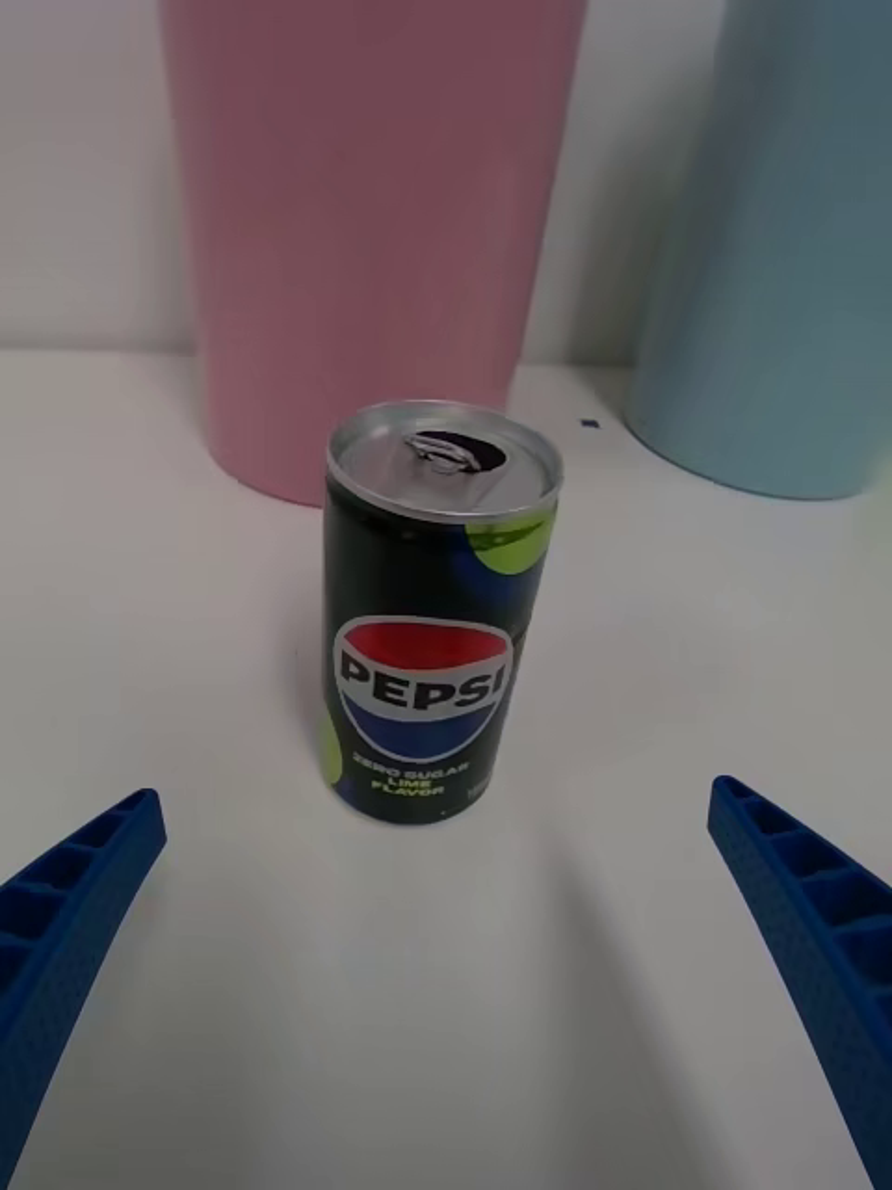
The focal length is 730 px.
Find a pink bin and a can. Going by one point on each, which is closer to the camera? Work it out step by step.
Pink bin: at (363, 225), depth ~ 25.2 cm
Can: at (441, 614), depth ~ 15.3 cm
Depths: 15.3 < 25.2
Answer: can
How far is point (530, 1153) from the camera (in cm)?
14.1
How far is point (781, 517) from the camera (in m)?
0.368
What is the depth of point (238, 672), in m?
0.239
